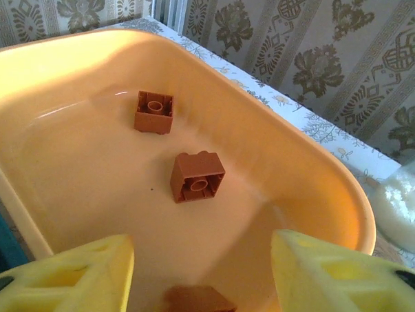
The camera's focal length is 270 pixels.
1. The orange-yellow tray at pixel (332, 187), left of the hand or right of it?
Hmm, right.
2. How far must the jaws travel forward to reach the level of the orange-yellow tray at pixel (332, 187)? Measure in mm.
Approx. 72 mm.
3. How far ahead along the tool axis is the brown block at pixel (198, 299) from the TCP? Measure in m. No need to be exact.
The brown block at pixel (198, 299): 0.03 m.
